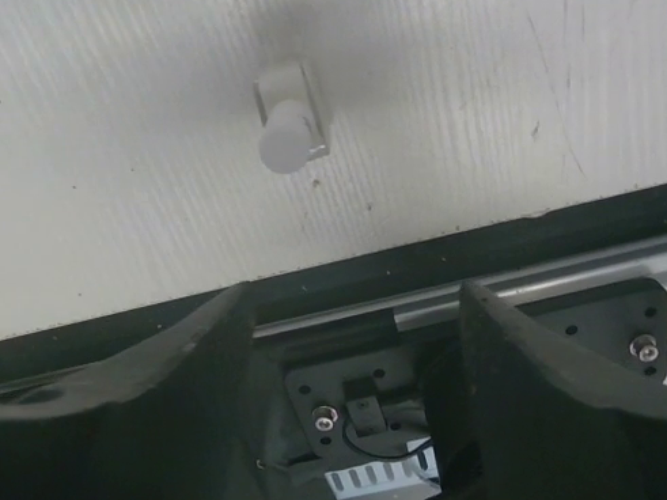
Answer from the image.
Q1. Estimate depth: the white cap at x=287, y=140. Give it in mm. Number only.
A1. 159

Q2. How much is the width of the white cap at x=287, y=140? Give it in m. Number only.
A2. 0.015

